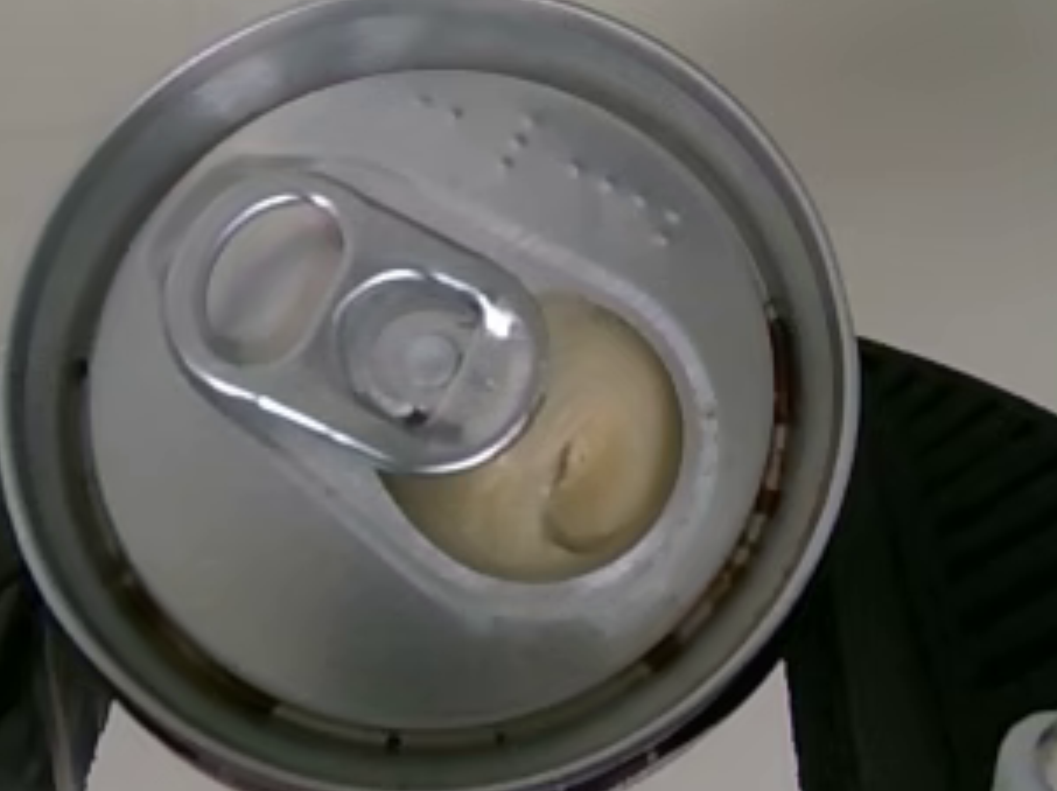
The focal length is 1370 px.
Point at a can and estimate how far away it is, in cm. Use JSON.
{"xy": [491, 176], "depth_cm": 10.9}
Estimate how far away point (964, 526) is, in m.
0.096
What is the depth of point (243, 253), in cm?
10.3
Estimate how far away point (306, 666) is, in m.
0.096
